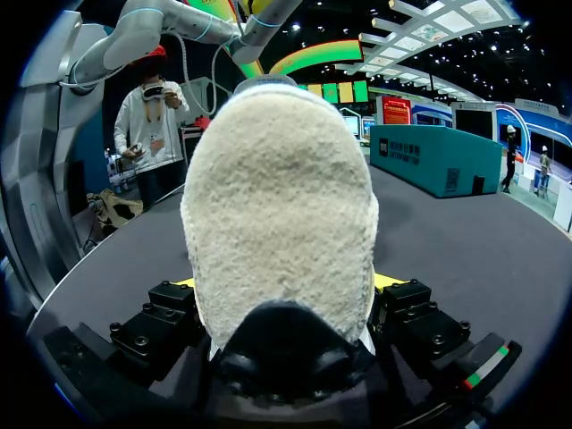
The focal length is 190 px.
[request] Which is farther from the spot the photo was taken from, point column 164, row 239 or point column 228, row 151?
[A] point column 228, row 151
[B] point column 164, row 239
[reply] [B]
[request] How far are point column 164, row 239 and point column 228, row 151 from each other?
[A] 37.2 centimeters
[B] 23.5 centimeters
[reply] [B]
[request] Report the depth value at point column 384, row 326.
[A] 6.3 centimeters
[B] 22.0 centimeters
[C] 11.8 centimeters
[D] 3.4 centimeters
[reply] [A]
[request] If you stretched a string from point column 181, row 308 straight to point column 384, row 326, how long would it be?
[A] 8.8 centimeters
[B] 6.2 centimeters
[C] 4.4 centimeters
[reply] [A]
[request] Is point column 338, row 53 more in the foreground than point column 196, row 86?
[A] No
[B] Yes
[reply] [A]
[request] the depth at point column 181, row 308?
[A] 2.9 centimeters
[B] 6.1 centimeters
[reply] [B]
